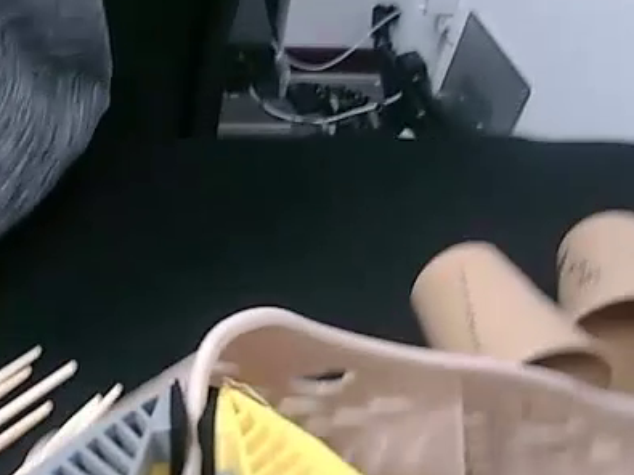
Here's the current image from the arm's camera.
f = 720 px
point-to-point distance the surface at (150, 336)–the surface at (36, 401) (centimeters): 6.5
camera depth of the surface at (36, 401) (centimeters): 32.9
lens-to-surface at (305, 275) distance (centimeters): 40.2
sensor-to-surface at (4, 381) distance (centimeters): 33.3
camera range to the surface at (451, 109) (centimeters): 141.1
